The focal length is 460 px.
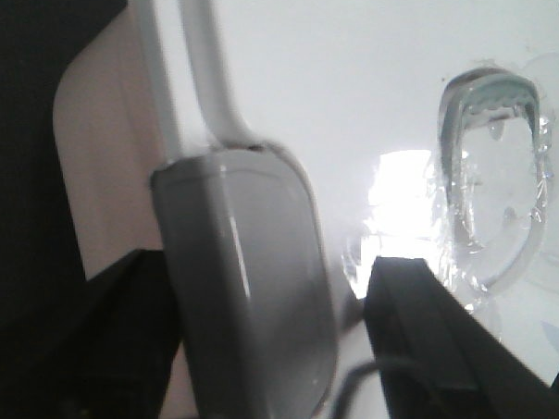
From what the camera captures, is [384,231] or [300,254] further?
[384,231]

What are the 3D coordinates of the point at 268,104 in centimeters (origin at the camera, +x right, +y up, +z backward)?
(-0.2, 2.2, -9.5)

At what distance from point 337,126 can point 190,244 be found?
48mm

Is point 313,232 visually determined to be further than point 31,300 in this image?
No

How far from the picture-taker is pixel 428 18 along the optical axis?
0.146m

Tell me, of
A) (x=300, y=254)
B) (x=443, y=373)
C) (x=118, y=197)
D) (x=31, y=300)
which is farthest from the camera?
(x=31, y=300)

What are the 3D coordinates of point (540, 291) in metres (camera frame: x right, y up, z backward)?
(0.126, -0.039, -0.226)

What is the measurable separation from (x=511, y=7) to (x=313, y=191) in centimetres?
16.0

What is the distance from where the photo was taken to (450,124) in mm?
151

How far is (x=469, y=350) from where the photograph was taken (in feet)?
0.266

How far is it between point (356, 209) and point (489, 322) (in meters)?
0.111

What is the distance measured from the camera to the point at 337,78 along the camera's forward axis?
112 millimetres

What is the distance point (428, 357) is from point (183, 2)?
79 millimetres

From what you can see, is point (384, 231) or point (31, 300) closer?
point (384, 231)

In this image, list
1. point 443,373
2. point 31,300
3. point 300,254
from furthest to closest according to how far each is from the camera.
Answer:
1. point 31,300
2. point 300,254
3. point 443,373

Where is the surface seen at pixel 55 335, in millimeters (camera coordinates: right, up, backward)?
(-37, -21, -76)

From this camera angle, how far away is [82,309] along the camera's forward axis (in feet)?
0.277

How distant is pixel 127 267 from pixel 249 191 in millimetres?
34

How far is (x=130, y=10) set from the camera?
0.297 ft

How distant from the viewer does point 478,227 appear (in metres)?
0.167

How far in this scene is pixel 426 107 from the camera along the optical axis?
14.2cm

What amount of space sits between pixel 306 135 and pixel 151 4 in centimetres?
4.2

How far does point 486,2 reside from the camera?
0.593 ft
